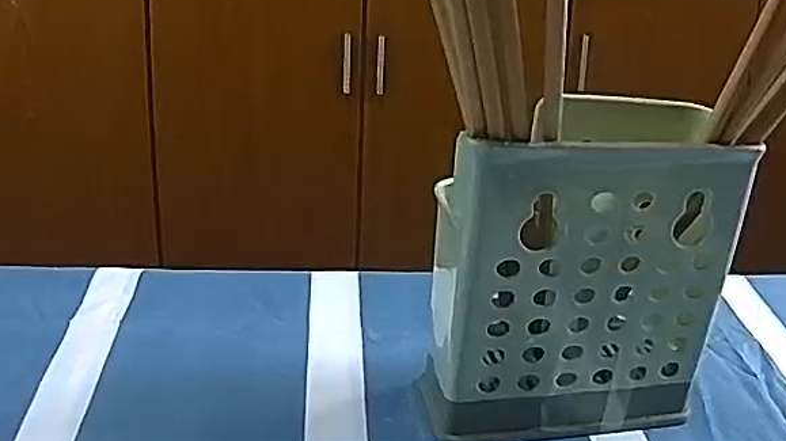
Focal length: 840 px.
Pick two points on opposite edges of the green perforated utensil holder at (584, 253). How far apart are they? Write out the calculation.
True span ~ 15.5 cm
Edges: (578, 433), (604, 97)
Apparent span = sqrt((604 - 578)**2 + (433 - 97)**2) = 337 px
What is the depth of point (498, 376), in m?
0.35
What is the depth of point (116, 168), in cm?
149.4
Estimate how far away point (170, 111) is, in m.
1.46
